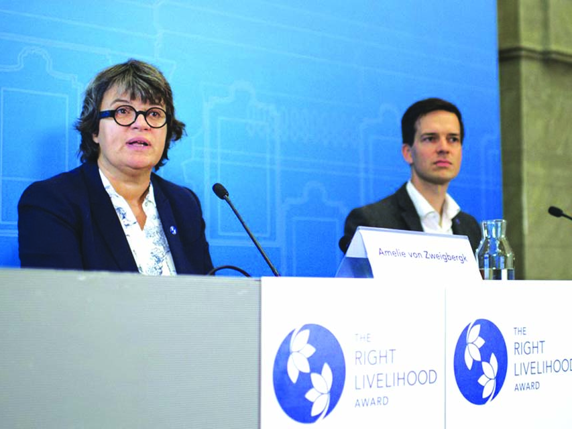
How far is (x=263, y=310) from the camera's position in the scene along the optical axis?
4.80 feet

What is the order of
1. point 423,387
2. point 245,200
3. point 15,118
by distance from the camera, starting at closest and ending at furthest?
point 423,387 → point 15,118 → point 245,200

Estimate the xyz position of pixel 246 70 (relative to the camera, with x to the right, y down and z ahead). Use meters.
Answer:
(-0.16, -0.60, 3.33)

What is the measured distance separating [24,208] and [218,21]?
134 cm

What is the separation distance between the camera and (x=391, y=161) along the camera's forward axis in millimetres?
3887

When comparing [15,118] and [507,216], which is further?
[507,216]

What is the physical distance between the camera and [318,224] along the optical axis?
356 centimetres

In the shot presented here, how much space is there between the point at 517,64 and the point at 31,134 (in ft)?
10.3

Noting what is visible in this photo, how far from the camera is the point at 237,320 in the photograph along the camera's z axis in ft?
4.68

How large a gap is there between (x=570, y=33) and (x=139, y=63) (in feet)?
11.3

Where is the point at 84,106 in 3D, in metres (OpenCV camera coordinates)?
(-0.65, -0.35, 2.59)

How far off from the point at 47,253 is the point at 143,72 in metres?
0.71

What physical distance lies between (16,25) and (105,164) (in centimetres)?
64

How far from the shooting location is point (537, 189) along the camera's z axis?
4.84 metres

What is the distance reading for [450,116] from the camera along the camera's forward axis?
3.61 m

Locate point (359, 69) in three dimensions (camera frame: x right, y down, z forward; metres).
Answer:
(0.35, -0.68, 3.75)

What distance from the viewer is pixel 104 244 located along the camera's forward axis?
2.31 meters

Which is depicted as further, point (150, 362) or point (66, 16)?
point (66, 16)

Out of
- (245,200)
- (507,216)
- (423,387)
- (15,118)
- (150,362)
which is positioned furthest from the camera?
(507,216)

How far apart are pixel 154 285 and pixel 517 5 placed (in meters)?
4.10

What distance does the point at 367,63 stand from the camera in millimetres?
3783

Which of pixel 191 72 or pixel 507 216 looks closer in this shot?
pixel 191 72

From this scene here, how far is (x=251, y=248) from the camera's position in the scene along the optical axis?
10.8 feet
